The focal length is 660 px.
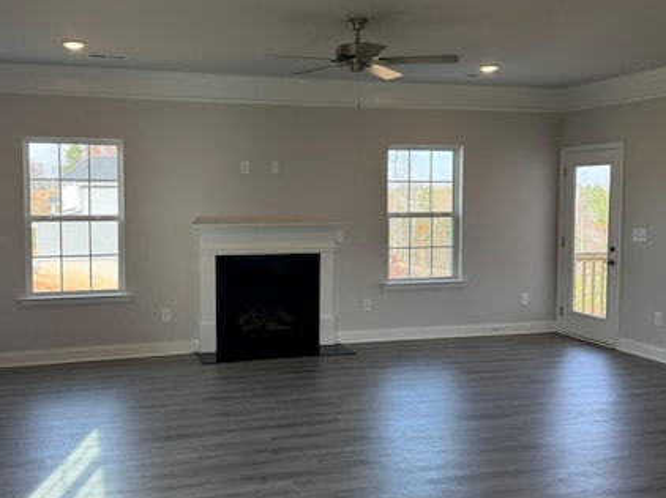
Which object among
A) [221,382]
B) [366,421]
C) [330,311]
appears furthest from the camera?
[330,311]

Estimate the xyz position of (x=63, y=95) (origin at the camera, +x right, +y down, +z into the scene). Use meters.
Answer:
(-2.40, -1.37, 5.70)

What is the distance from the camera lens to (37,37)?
4511mm

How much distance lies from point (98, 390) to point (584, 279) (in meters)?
5.02

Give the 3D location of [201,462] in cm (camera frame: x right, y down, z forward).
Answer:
(-75, 122, 374)

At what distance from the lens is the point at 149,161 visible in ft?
19.7

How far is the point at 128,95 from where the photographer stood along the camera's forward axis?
5904 millimetres

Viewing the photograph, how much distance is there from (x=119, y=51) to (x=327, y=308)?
3130mm

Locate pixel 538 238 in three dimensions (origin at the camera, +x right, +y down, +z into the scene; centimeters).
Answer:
(224, -12, 748)

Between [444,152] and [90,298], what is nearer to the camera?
[90,298]

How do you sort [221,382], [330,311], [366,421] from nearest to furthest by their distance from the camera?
[366,421] < [221,382] < [330,311]

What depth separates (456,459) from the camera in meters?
3.90

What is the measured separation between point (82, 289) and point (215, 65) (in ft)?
7.76

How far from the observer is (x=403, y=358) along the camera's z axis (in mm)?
6249

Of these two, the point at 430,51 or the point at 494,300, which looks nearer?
the point at 430,51

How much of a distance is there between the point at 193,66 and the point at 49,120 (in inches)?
53.8

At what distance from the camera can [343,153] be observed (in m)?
6.69

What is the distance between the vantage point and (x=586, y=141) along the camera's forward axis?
7.09 m

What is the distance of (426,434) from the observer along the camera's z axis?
429 centimetres

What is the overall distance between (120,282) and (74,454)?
2.47 m

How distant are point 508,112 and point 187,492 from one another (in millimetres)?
5417

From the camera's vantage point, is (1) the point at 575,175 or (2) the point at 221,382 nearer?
(2) the point at 221,382

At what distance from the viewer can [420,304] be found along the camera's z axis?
23.3ft
